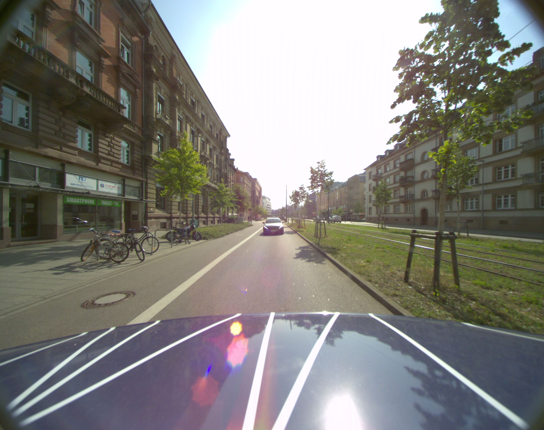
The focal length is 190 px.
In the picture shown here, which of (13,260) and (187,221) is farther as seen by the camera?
(187,221)

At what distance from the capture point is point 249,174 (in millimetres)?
74356

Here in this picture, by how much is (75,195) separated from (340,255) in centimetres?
1319

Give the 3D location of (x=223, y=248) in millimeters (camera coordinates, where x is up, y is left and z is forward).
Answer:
(-1677, 2706, 10360)

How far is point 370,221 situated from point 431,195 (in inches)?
834

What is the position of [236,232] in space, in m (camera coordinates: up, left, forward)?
(-1.69, 4.00, 20.61)

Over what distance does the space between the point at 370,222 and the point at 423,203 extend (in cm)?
1936

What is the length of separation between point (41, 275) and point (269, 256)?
7489 millimetres

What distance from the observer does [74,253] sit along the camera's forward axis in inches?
323

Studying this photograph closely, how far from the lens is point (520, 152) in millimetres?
19359

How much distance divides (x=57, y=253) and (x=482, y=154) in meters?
38.4

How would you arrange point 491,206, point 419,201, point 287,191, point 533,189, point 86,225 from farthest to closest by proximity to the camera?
point 287,191
point 419,201
point 491,206
point 533,189
point 86,225

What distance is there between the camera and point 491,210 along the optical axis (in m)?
22.0

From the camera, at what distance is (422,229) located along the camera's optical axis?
3256 cm

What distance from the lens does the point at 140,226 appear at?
15.4m

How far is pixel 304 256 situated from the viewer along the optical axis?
29.4ft

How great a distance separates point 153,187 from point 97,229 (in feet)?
19.0

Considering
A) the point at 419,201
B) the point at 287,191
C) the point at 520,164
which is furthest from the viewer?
the point at 287,191

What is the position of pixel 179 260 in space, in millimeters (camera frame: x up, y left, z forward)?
(-1714, 3689, 7540)

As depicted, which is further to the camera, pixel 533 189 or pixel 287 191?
pixel 287 191

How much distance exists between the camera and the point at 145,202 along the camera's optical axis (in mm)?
14188

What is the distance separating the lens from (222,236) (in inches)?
607

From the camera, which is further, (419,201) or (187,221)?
(419,201)
